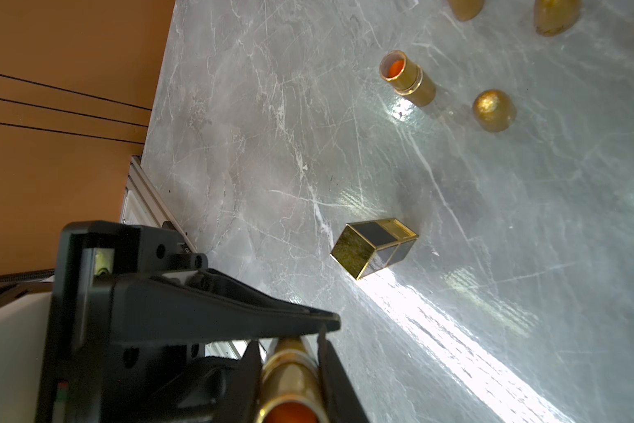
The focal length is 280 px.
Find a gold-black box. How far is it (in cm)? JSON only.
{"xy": [374, 245], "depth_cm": 15.6}
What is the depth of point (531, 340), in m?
0.165
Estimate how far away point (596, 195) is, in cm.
14.8
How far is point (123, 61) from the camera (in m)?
0.509
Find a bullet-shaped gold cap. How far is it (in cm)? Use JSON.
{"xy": [557, 1], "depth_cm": 13.7}
